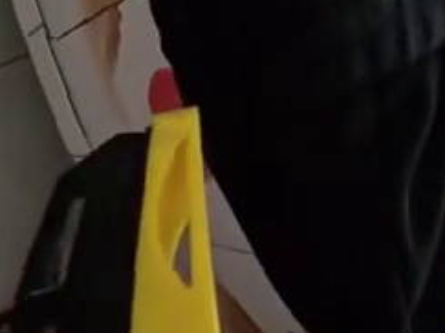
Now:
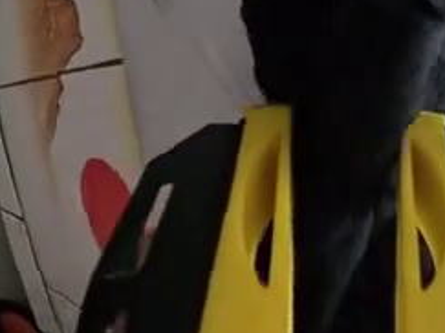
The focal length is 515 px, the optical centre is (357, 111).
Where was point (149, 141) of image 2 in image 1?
hidden
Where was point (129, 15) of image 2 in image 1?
out of view
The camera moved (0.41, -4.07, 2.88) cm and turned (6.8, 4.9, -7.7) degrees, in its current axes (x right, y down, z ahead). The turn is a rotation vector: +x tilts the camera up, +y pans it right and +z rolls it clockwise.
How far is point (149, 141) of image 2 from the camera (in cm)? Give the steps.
In image 1: hidden, so can't triangulate
Estimated depth: about 25.9 cm
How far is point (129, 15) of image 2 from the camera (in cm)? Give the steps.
In image 1: out of view, so can't triangulate
Estimated depth: about 24.1 cm
